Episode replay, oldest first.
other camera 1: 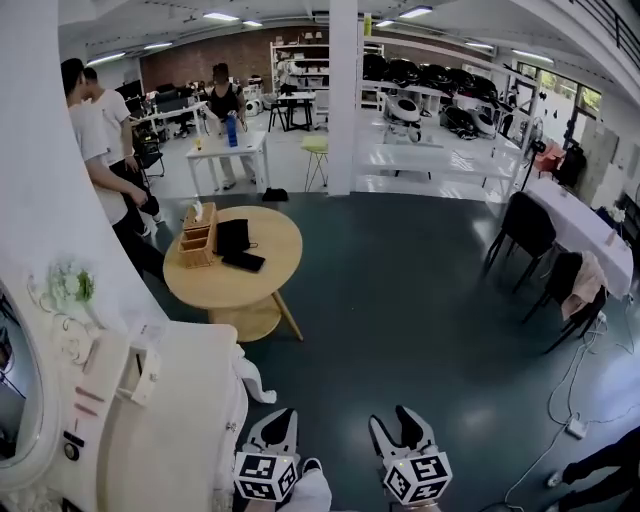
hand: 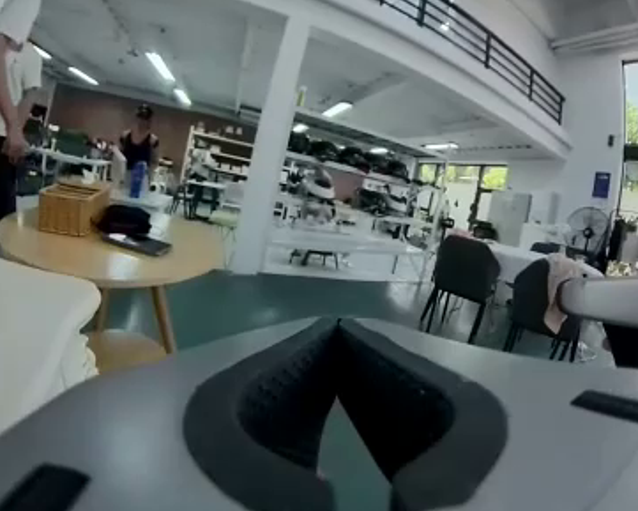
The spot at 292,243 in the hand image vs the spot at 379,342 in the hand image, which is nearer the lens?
the spot at 379,342 in the hand image
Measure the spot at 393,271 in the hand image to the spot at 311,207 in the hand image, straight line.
1.66 m
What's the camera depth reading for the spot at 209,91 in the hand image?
4.25 m
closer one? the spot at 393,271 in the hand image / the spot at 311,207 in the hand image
the spot at 311,207 in the hand image
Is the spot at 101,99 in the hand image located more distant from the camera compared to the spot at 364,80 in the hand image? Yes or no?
yes
